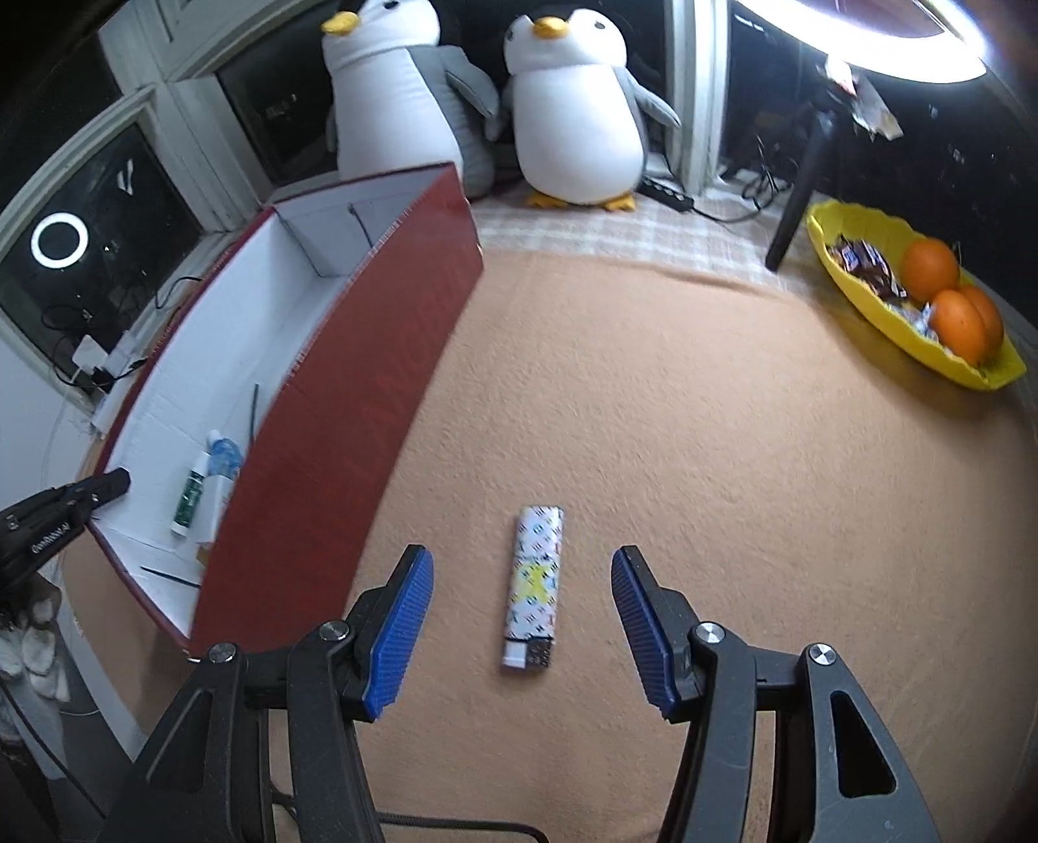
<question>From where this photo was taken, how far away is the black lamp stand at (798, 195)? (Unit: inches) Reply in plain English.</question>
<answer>The black lamp stand at (798, 195) has a depth from the camera of 8.5 in.</answer>
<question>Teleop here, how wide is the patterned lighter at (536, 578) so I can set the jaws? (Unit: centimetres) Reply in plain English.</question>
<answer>The real width of the patterned lighter at (536, 578) is roughly 2.4 cm.</answer>
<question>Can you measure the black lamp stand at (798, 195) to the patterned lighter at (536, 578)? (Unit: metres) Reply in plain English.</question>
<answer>The distance of the black lamp stand at (798, 195) from the patterned lighter at (536, 578) is about 0.348 m.</answer>
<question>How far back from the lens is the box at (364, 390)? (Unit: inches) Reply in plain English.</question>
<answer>The box at (364, 390) has a depth from the camera of 7.6 in.</answer>
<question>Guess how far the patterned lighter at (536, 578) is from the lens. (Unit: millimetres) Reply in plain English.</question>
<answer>Along the camera's viewing axis, the patterned lighter at (536, 578) is 186 mm out.</answer>
